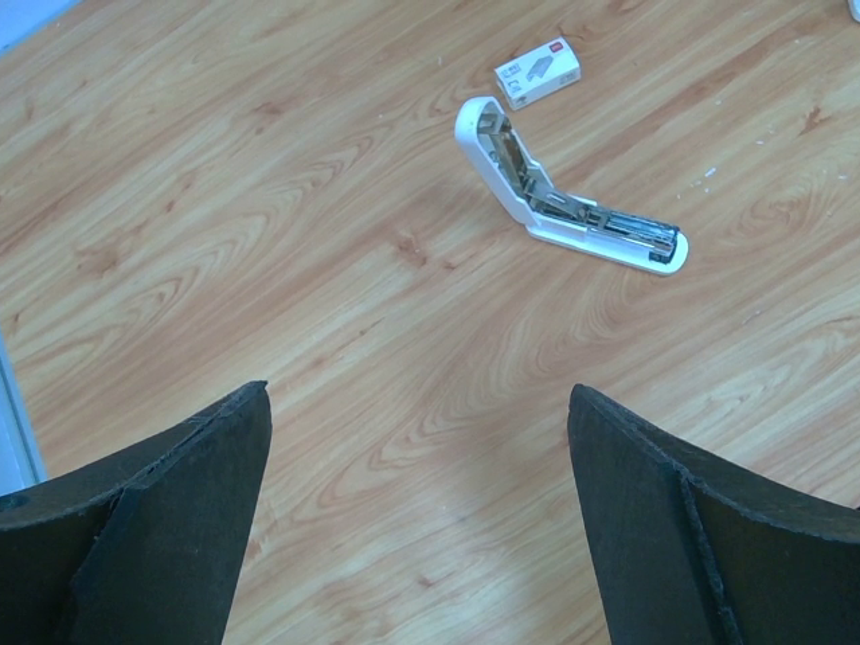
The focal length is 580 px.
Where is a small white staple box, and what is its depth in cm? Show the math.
Pixel: (544, 70)
Opposite edges: (502, 91), (574, 55)
Apparent span = √((574 - 502)² + (91 - 55)²) = 80 px
Actual span ≈ 5.6 cm
Distance = focal length · actual span / apparent span = 580 · 5.6 / 80 = 40.6 cm
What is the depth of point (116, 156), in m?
0.501
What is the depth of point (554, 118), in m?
0.423
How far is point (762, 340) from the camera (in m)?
0.355
